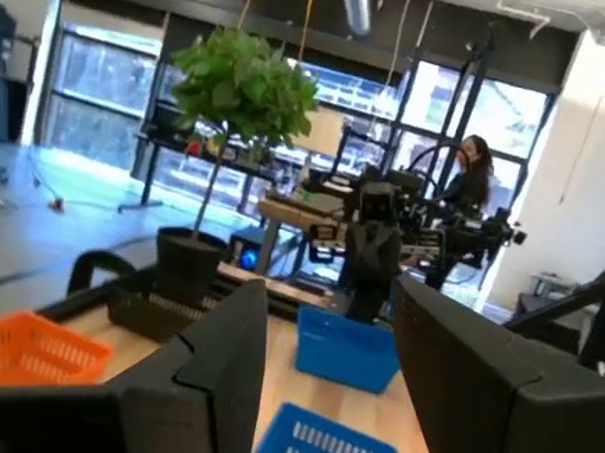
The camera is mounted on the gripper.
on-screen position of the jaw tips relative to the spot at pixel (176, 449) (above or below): Above
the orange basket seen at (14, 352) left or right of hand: Left
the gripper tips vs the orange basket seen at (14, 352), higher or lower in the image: Higher
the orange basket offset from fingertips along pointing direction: 26.9 cm
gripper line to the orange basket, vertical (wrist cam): Down: 21.5 cm
